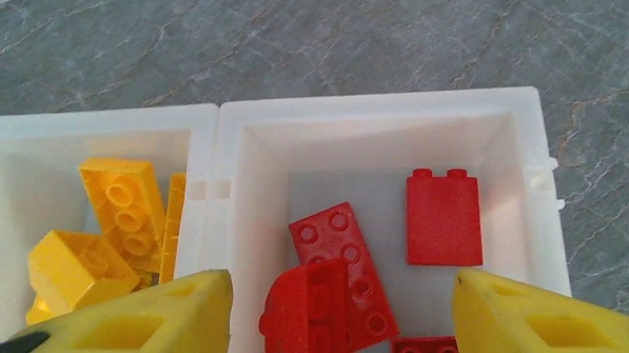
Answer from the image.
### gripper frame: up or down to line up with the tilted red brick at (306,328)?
down

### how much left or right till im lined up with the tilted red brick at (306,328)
left: 1.3 cm

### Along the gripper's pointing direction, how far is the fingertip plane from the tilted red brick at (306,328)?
~3.3 cm

